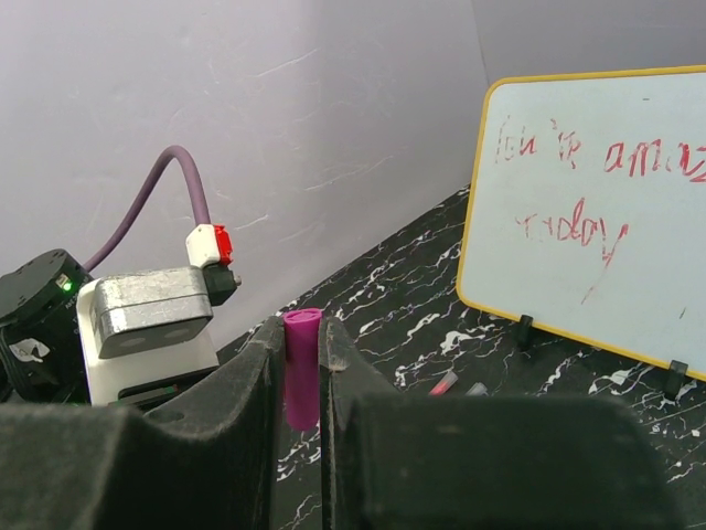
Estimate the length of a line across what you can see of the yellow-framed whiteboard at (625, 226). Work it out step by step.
Actual span ≈ 28.2 cm
Endpoints: (625, 71), (625, 354)
Span in the image = 354 - 71 = 283 px
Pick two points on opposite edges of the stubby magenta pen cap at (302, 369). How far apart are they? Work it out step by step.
Actual span ≈ 4.0 cm
Endpoints: (302, 309), (302, 431)
Span in the image = 431 - 309 = 122 px
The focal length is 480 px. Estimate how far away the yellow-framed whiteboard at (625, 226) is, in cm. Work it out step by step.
Depth = focal length × actual span / span in the image = 480 × 28.2 / 283 = 47.8 cm
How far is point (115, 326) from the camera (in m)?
0.175
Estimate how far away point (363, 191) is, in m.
0.809
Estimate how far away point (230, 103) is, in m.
0.660
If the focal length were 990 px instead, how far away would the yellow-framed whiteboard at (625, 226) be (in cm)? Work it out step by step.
Depth = focal length × actual span / span in the image = 990 × 28.2 / 283 = 98.7 cm
